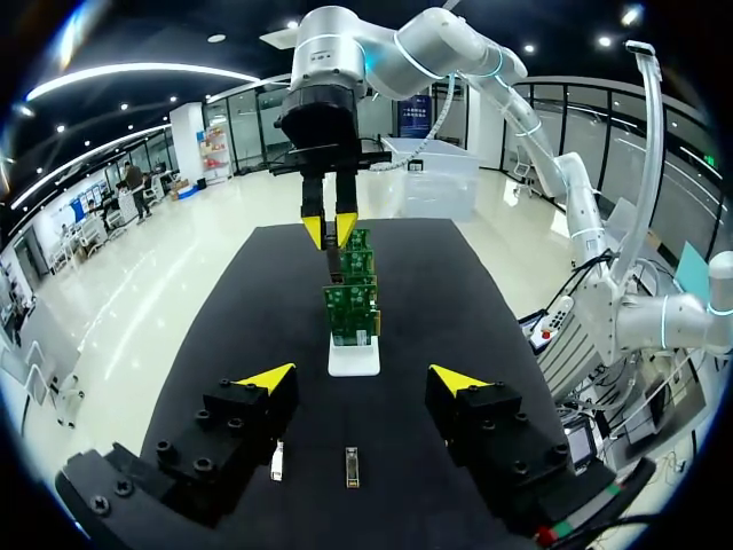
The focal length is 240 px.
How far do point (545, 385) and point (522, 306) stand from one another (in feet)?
4.665

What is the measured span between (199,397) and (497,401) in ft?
1.400

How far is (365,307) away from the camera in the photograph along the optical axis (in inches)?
12.11

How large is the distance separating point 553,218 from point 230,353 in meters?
4.209

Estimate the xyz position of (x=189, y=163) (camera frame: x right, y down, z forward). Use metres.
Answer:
(-4.348, -2.801, 4.136)

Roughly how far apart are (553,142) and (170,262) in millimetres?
6297

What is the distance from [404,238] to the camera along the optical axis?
27.07 inches

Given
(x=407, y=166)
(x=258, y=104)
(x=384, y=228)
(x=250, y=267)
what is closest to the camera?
(x=250, y=267)

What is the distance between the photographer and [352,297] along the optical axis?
0.973 ft

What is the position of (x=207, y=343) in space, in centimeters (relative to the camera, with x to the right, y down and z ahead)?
(-31.7, 12.6, 38.6)

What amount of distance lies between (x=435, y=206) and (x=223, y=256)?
2272 mm

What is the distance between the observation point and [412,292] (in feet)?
1.651

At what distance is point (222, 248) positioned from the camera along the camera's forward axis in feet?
7.487

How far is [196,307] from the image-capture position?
157.3 cm

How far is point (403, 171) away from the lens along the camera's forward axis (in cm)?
219.4

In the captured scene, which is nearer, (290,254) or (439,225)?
(290,254)

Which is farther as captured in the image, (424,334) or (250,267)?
(250,267)

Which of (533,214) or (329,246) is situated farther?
(533,214)

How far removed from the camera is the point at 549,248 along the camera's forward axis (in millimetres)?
2145

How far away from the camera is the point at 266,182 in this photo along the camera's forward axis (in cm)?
420.6

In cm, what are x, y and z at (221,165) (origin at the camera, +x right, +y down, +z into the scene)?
(-354.7, -272.7, 455.0)

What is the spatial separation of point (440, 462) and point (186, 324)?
1.904 m

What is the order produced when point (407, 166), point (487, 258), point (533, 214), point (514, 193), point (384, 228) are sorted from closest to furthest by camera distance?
point (384, 228)
point (487, 258)
point (407, 166)
point (533, 214)
point (514, 193)
